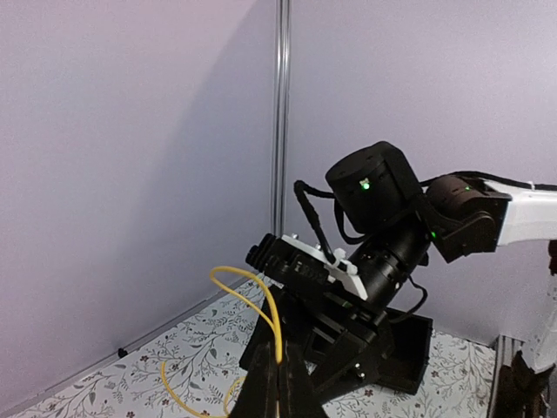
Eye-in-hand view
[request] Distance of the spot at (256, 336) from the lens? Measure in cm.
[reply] About 23.9 cm
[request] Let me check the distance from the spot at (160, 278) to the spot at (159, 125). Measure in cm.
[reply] About 33.7 cm
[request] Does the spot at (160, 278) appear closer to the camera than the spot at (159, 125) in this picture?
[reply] No
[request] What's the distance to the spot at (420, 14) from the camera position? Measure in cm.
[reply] About 51.8 cm
